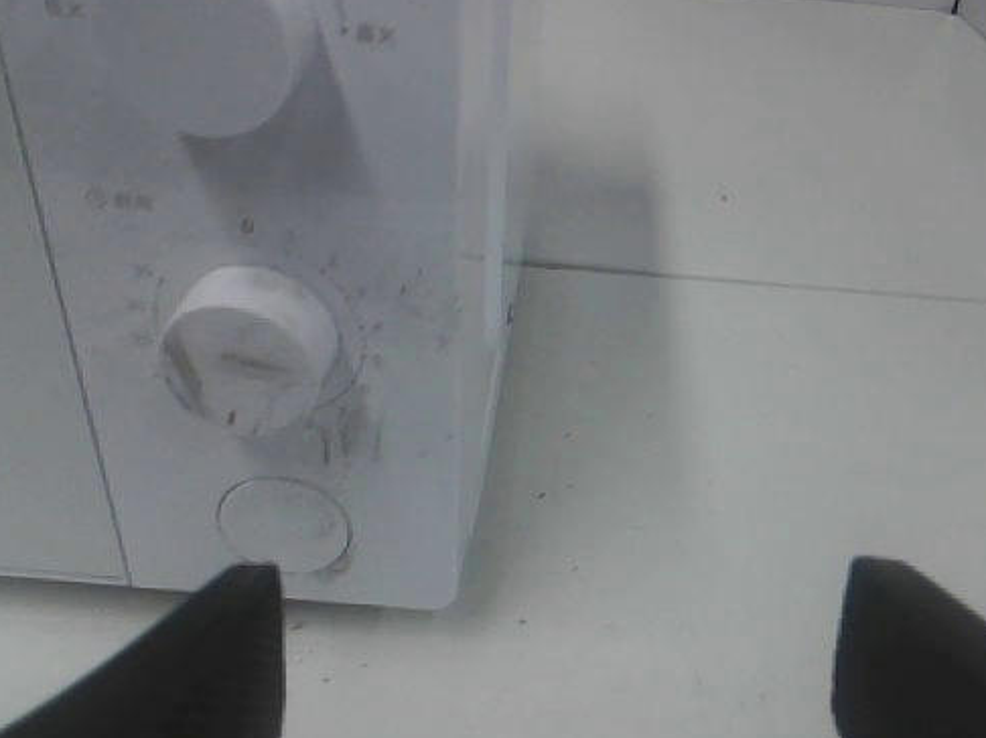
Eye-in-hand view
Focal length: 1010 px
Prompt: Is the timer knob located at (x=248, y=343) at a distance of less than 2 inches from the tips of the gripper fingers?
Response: no

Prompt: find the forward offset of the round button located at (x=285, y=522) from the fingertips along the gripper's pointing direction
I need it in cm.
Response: 14.2 centimeters

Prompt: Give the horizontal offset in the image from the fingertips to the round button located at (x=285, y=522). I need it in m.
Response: 0.072 meters left

